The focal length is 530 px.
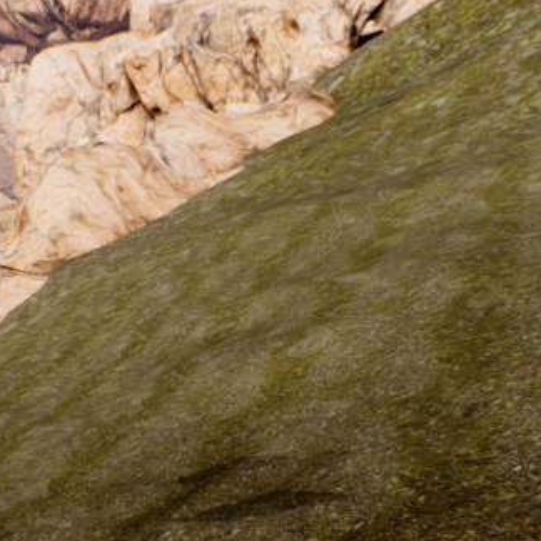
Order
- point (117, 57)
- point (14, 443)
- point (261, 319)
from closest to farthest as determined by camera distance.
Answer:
point (14, 443) → point (261, 319) → point (117, 57)

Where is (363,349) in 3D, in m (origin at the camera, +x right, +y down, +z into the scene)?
(1.65, 1.51, 10.04)

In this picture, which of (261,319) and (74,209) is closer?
(261,319)

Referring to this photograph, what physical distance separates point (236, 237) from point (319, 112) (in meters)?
33.9

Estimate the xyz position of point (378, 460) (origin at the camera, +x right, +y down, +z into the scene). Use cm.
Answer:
(128, 231, 644)

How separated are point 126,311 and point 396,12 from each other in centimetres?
6772

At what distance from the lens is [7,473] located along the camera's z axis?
990cm

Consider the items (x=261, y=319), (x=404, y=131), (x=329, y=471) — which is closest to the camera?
(x=329, y=471)

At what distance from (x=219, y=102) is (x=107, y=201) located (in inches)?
1641

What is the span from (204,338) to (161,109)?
64.7 m

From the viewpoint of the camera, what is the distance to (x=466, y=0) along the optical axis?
61.8 meters

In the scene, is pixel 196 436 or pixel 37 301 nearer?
pixel 196 436

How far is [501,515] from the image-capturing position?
4732mm

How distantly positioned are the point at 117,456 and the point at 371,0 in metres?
75.8

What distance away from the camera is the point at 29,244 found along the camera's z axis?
3083 cm

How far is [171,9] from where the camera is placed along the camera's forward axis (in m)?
83.9

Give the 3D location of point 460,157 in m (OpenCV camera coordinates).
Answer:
(7.52, -4.39, 24.06)

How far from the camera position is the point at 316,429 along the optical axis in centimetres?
792

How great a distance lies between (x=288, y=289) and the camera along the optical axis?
49.4ft

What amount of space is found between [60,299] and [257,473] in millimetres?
18778

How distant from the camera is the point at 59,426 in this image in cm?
1172

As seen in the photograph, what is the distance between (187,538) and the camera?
5349mm
